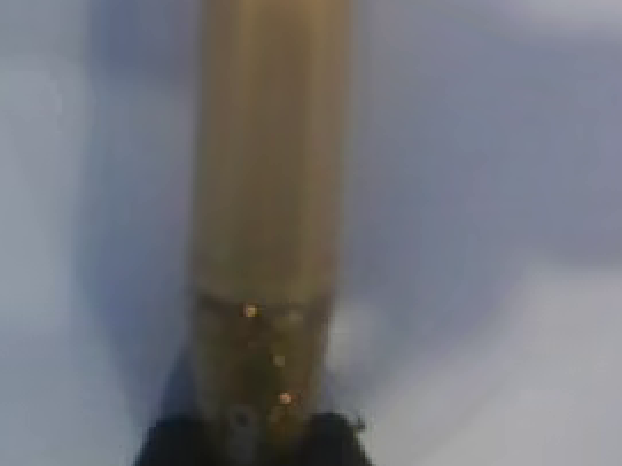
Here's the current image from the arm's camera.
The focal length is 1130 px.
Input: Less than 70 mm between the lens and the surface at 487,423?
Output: No
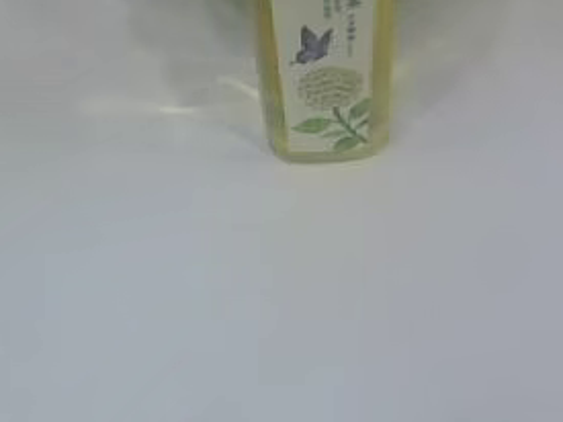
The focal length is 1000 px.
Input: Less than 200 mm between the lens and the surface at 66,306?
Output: No
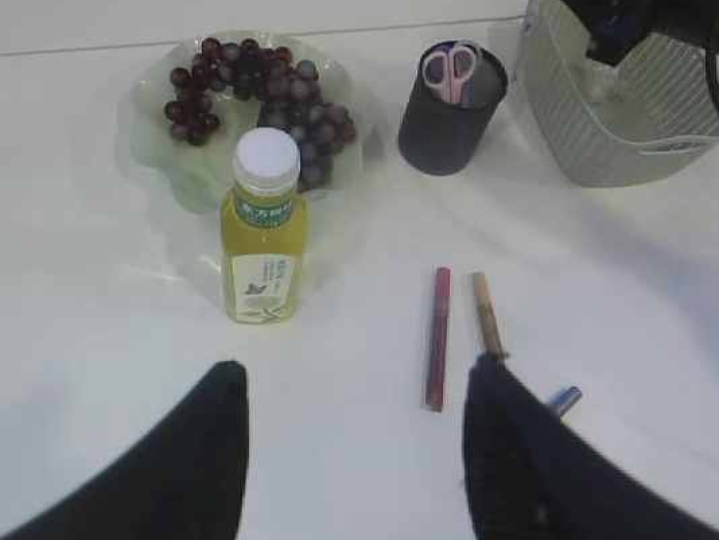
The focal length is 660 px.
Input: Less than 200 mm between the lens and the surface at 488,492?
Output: Yes
